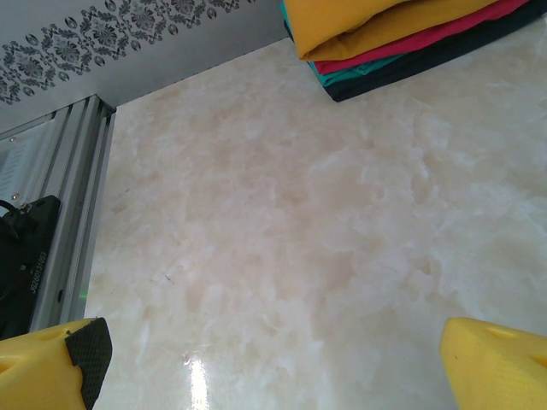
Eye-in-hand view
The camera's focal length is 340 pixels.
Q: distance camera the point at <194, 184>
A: 32.9 cm
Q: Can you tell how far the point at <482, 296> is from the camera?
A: 19.7 cm
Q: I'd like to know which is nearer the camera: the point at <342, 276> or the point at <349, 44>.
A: the point at <342, 276>
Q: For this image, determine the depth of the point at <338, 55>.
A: 30.7 cm
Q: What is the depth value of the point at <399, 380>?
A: 18.5 cm
